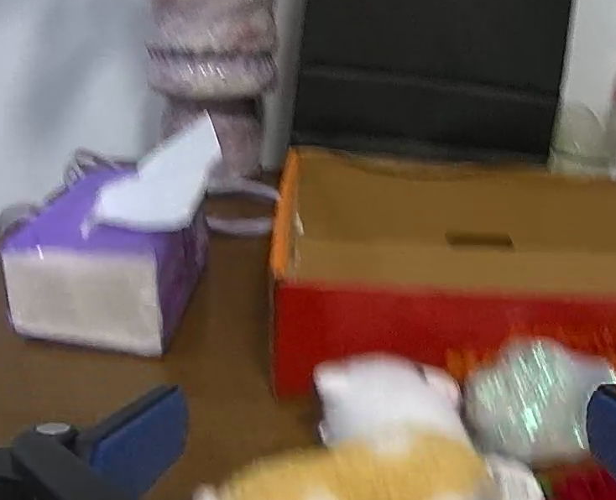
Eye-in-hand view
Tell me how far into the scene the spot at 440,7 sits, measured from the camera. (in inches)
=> Its depth is about 21.1in.
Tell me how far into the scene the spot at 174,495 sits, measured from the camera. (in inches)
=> Its depth is about 10.2in.
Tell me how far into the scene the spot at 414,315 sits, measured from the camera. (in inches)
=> Its depth is about 11.5in.
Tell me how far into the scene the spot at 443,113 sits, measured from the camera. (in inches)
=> Its depth is about 22.4in.
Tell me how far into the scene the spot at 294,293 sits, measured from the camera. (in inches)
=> Its depth is about 11.5in.
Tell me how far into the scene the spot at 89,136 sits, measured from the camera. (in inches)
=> Its depth is about 28.7in.
